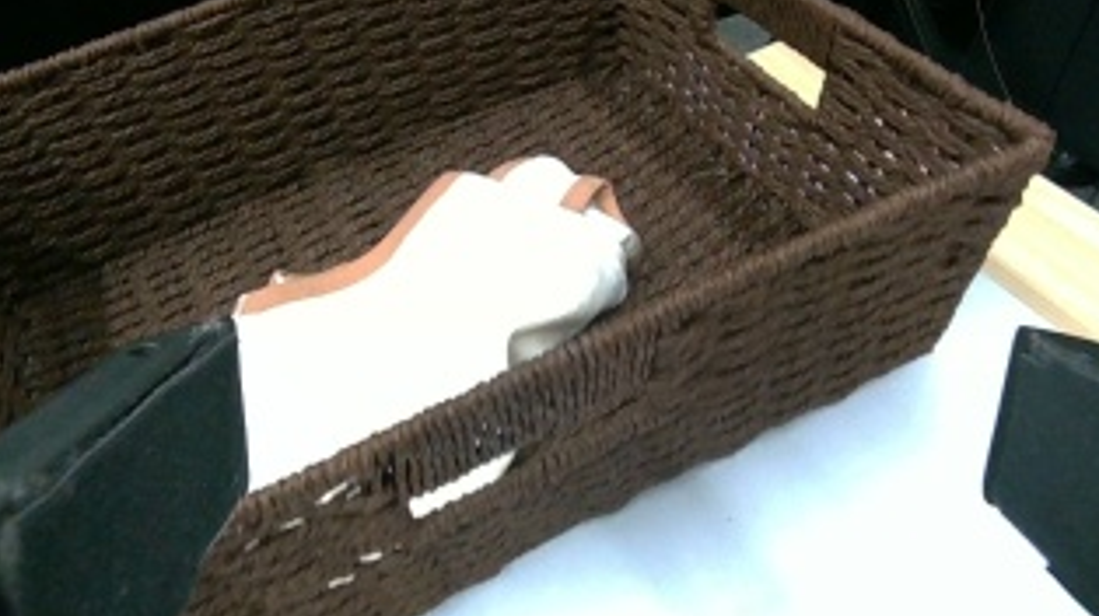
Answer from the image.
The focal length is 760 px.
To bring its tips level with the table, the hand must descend 7.8 inches.
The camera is 11.3 inches above the table.
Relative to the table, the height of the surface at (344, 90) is 2.4 inches.
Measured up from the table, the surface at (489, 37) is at 2.4 inches.
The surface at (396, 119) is 1.2 inches above the table.
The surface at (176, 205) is 1.3 inches above the table.
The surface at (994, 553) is 0.0 inches above the table.
